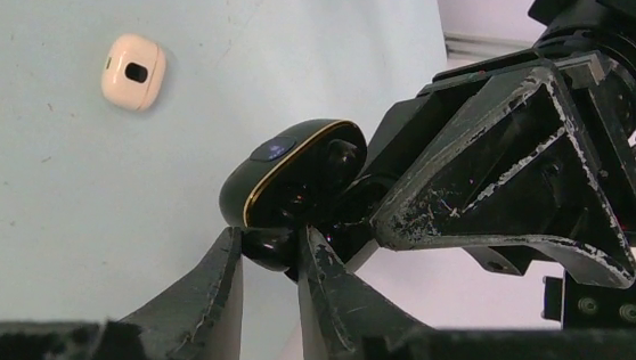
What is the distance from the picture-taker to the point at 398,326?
75 millimetres

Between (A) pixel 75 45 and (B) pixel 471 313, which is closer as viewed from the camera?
(A) pixel 75 45

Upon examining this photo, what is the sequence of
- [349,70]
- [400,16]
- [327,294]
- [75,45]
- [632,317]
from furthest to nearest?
1. [400,16]
2. [349,70]
3. [75,45]
4. [632,317]
5. [327,294]

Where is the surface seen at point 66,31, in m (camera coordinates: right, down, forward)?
(-0.170, -0.101, 0.316)

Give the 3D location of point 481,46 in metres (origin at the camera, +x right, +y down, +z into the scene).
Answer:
(0.277, -0.229, 0.867)

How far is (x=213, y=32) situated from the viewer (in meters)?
0.424

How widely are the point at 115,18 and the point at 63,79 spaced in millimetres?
59

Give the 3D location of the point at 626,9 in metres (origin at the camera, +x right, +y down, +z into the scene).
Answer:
(0.128, -0.071, 0.216)

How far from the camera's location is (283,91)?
20.67 inches

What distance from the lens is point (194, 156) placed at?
446 millimetres

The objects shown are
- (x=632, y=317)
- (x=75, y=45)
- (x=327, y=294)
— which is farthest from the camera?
(x=75, y=45)

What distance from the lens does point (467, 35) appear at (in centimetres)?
87.5

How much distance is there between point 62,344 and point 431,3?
799 mm

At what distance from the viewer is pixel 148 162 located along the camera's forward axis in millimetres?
404

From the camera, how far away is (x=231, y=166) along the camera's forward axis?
0.491 m

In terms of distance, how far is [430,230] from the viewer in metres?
0.162

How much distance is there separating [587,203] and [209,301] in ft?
0.530

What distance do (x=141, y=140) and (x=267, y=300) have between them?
0.297 metres

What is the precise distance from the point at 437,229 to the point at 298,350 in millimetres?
565

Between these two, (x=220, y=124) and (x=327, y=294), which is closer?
(x=327, y=294)

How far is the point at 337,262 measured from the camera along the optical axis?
0.365 feet

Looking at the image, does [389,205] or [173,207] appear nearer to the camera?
[389,205]

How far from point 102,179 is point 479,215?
29.9cm
